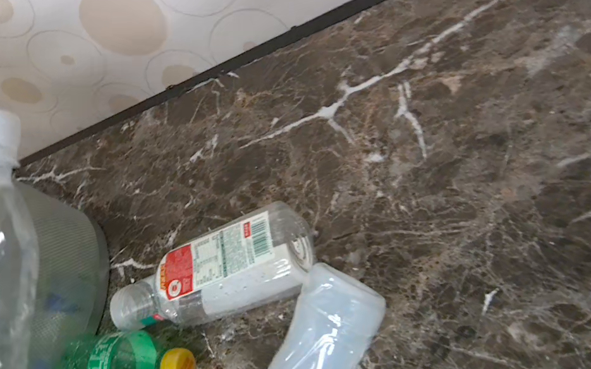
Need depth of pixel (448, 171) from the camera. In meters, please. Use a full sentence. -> Measured from the camera, pixel (448, 171) is 0.348m away.
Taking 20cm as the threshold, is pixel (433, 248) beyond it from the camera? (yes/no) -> Yes
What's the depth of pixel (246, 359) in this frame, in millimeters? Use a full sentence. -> Pixel (246, 359) is at a depth of 368mm.
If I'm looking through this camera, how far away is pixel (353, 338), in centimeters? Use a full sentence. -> From the viewpoint of this photo, pixel (353, 338) is 28.8cm away.
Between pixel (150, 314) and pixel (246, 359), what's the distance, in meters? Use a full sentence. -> The direct distance between pixel (150, 314) and pixel (246, 359) works out to 0.094m.
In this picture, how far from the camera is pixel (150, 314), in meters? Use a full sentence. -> The range from the camera to pixel (150, 314) is 0.377m.
